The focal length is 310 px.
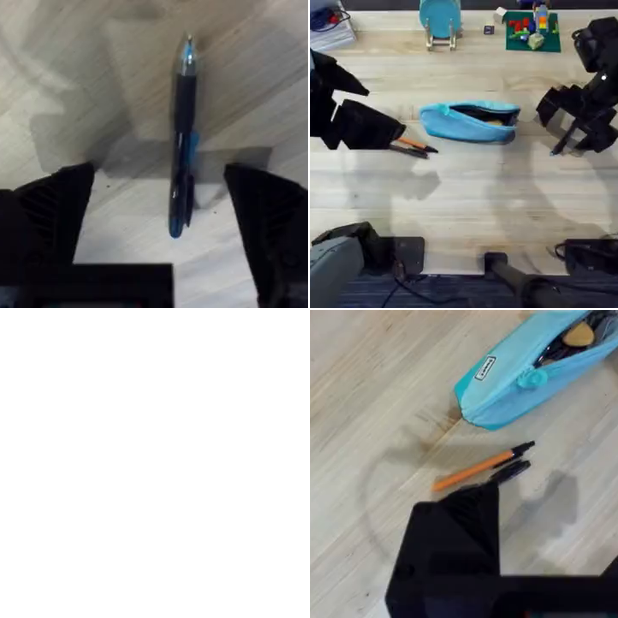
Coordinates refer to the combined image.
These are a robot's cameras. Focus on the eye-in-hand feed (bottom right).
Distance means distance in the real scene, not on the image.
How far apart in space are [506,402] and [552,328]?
0.301 feet

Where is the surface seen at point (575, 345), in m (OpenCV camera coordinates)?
(0.144, -0.153, 0.390)

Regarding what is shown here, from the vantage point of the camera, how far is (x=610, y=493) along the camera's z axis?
415 mm

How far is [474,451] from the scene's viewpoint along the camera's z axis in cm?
41.2

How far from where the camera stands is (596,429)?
1.369 feet

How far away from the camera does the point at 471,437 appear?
1.353 feet

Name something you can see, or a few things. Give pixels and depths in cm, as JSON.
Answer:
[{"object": "black pen", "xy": [513, 471], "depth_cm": 40.4}, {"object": "orange pen", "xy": [481, 466], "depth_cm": 40.5}]

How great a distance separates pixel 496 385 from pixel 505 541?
0.203 meters

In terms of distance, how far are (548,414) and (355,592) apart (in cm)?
33.6

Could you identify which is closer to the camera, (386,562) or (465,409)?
(465,409)

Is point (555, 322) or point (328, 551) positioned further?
point (328, 551)

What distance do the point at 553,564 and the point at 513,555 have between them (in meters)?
0.057

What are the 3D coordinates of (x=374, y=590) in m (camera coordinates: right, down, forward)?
(-0.110, 0.157, 0.402)

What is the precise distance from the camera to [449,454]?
41.1cm

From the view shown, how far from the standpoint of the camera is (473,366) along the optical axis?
15.17 inches

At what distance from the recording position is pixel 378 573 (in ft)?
1.324

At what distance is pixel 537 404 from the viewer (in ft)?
1.288

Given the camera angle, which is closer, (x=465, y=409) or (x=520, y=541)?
(x=465, y=409)
